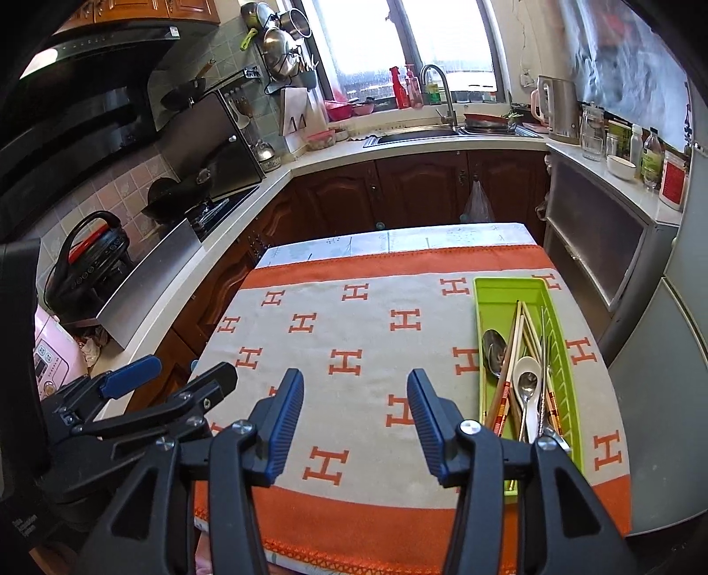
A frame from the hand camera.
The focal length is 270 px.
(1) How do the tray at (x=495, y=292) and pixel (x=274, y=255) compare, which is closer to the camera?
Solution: the tray at (x=495, y=292)
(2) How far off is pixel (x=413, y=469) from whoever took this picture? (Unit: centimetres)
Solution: about 24.8 cm
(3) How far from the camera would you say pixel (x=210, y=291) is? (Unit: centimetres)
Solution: about 59.6 cm
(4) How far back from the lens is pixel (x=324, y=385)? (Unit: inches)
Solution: about 14.0 in
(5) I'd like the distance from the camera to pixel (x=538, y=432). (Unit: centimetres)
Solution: about 21.5 cm
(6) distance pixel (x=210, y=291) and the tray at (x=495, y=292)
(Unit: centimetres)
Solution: about 61.1 cm
